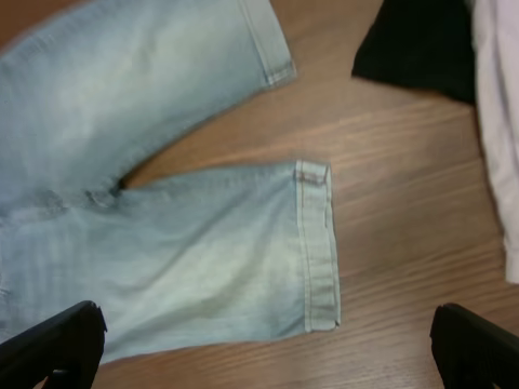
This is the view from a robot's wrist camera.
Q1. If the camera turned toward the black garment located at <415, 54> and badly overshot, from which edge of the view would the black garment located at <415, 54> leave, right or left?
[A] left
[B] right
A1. [A] left

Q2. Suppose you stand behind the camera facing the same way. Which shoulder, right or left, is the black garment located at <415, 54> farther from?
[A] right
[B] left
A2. [B] left

